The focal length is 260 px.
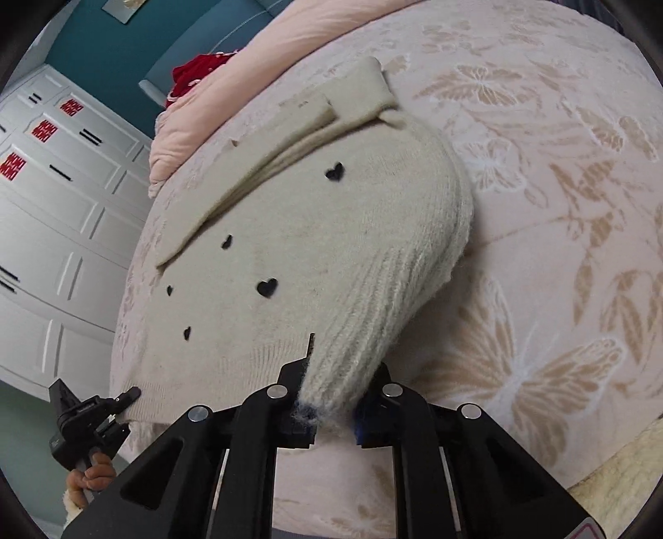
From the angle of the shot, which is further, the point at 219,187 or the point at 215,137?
the point at 215,137

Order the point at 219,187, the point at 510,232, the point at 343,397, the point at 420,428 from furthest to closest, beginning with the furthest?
the point at 219,187
the point at 510,232
the point at 343,397
the point at 420,428

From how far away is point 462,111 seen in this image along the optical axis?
197 mm

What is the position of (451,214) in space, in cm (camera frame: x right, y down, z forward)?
(6.6, -3.6, 13.0)

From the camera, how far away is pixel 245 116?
0.607m

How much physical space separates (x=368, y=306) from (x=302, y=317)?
0.094m

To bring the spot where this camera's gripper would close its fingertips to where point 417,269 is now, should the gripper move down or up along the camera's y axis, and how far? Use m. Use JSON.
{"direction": "up", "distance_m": 0.041}

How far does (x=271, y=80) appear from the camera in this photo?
0.683 m

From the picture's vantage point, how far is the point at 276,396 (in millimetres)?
79

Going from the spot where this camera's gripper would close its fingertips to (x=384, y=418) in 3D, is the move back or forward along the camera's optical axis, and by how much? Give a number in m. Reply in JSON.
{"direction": "back", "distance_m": 0.054}

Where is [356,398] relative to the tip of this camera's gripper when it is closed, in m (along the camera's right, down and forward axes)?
(0.008, 0.007, -0.043)

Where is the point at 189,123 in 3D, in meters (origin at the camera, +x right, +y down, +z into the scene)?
(-0.541, -0.583, 0.726)

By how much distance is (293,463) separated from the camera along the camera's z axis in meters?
0.152

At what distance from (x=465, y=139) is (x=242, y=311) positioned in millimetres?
260

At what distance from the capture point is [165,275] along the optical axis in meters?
0.396

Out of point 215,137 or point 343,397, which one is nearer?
point 343,397

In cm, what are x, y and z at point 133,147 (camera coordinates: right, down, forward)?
(-160.1, -105.3, 138.5)

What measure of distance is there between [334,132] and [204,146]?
72.2 cm

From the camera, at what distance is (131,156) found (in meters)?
1.360

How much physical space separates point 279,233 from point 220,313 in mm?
104

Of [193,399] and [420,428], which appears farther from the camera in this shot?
[193,399]

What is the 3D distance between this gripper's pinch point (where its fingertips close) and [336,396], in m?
0.047

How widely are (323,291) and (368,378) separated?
10.1 centimetres

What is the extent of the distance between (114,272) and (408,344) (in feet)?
5.237

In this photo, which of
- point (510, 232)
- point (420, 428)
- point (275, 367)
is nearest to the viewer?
point (420, 428)

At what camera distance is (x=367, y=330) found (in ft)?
0.319

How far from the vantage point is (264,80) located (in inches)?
26.47
